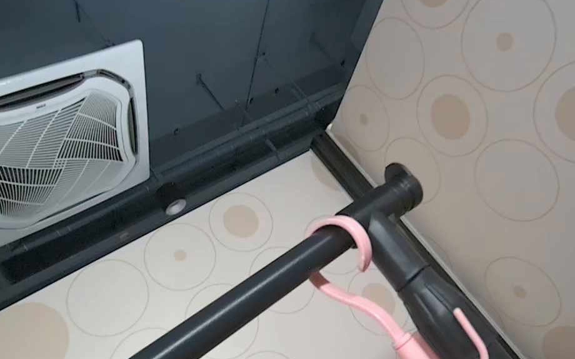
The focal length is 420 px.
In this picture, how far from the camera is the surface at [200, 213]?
~65.7 cm
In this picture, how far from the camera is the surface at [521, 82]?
~48.7 cm
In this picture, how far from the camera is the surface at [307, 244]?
~23.1 cm
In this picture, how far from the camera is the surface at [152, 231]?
~62.2 cm
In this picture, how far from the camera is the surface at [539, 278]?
~55.2 cm
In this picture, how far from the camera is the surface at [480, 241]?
~60.4 cm
